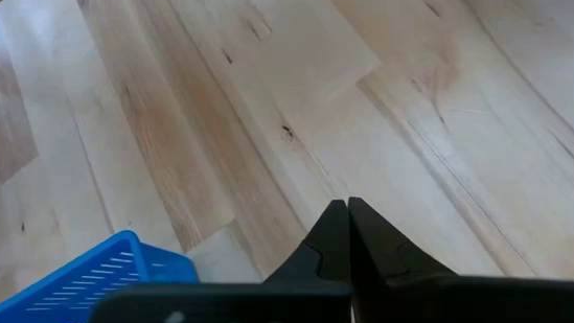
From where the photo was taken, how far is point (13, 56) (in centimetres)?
34.4

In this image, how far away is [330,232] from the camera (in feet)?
0.26

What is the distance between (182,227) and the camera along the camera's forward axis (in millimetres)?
237

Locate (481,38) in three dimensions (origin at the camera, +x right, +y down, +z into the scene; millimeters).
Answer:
(117, -75, 195)

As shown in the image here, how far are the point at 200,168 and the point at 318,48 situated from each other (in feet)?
0.39

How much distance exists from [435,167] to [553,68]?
8.5 cm

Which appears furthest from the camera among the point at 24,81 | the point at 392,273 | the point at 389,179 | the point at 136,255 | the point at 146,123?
the point at 24,81

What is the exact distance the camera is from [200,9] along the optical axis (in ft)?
0.90

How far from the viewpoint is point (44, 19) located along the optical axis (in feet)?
1.12

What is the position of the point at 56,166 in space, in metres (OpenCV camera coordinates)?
(-0.191, 0.004, 0.291)

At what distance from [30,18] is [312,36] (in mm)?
300

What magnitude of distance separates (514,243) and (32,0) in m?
0.47

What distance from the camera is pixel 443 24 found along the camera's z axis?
205 mm

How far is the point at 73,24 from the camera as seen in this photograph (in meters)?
0.32

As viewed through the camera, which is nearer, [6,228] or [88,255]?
[88,255]

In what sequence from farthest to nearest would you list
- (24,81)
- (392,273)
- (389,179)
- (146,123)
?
(24,81), (146,123), (389,179), (392,273)

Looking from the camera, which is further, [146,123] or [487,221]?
[146,123]

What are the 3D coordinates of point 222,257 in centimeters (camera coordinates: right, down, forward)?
(-4.2, 6.2, 22.2)

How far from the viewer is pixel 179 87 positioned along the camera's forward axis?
10.45 inches

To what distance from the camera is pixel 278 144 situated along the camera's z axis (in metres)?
0.23

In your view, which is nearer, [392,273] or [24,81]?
[392,273]

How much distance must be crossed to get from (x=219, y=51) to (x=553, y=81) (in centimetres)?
22.0

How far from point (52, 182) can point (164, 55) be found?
14.0 cm
